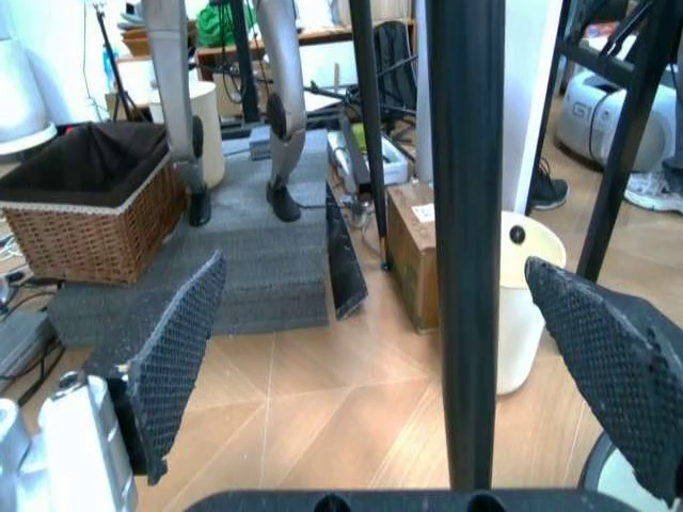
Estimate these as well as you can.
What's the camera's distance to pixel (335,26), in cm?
Pixel (335,26) lies at roughly 223.8 centimeters from the camera.
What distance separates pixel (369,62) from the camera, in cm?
The camera sees pixel (369,62) at a depth of 85.0 centimeters.
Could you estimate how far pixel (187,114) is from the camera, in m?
Measured from the camera, pixel (187,114) is 0.917 meters away.
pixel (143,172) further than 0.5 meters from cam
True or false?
True
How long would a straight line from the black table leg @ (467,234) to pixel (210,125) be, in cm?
Taking depth into account, the black table leg @ (467,234) and pixel (210,125) are 126.3 centimeters apart.
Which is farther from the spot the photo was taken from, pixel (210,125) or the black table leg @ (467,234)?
Between pixel (210,125) and the black table leg @ (467,234), the more distant from the lens is pixel (210,125).
